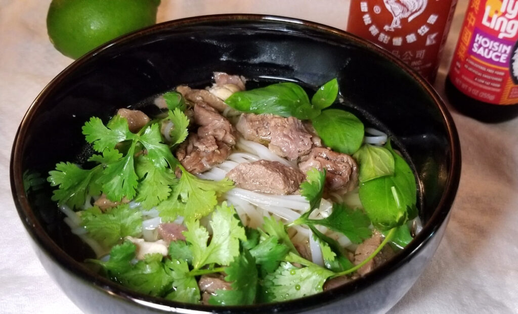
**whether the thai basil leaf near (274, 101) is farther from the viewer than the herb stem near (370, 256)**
yes

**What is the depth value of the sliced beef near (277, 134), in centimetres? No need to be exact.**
39 centimetres

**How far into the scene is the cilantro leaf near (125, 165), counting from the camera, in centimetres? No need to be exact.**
36 centimetres

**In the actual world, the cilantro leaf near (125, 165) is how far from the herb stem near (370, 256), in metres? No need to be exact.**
0.12 metres

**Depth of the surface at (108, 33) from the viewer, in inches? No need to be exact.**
18 inches

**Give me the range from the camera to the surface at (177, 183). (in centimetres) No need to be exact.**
36 centimetres

